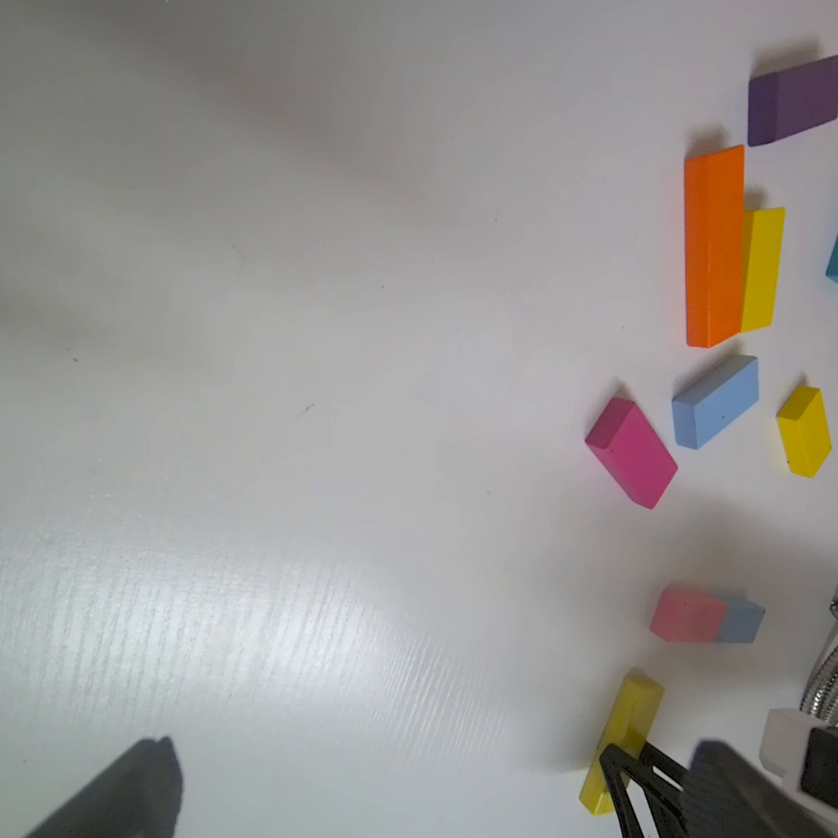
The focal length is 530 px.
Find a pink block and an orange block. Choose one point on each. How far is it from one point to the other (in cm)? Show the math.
Pink block: pixel (626, 443), depth ≈ 27.2 cm
Orange block: pixel (714, 174), depth ≈ 25.6 cm
Difference in the image plane ≈ 12.8 cm
Depth difference = 27.2 - 25.6 = 1.6 cm
Total distance = √(difference in the image plane² + depth difference²) = √(12.8² + 1.6²) = 12.9 cm
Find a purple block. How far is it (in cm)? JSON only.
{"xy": [793, 96], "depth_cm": 27.0}
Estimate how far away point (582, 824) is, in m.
0.374
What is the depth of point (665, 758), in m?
0.346
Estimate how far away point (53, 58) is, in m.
0.137
